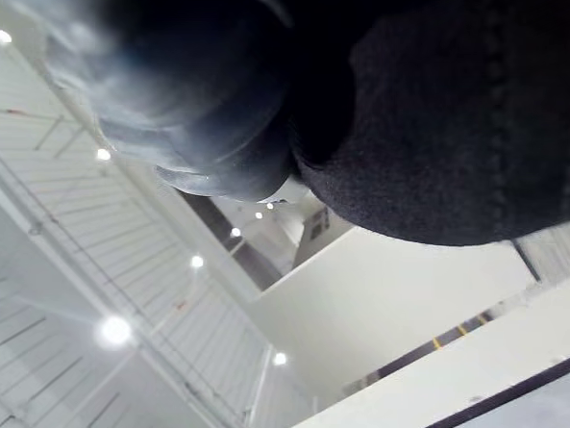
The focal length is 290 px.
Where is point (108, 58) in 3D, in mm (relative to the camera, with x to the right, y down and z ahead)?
(-25, -22, 42)

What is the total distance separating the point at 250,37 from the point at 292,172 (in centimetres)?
3.8

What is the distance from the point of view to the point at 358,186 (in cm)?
6.4

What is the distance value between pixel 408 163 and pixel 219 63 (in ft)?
0.120

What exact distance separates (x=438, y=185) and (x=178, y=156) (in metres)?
0.050

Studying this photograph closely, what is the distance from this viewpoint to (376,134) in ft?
0.182

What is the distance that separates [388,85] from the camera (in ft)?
0.167

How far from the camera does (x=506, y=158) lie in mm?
45

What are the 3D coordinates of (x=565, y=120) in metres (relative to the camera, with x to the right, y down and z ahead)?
(0.039, -0.013, 0.042)

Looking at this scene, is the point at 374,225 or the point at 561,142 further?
the point at 374,225

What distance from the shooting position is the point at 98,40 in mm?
40

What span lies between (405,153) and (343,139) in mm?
14

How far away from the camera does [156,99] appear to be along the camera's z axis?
4.8cm

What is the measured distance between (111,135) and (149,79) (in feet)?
0.064

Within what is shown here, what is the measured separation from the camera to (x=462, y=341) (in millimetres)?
340

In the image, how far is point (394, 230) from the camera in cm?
6.1

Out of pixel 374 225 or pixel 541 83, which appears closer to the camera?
pixel 541 83

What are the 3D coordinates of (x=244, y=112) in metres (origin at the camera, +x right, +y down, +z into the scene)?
(-0.008, -0.020, 0.058)

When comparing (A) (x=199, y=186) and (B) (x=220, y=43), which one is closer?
(B) (x=220, y=43)

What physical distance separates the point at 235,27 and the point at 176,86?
1.3 cm

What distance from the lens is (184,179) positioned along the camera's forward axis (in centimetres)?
7.5
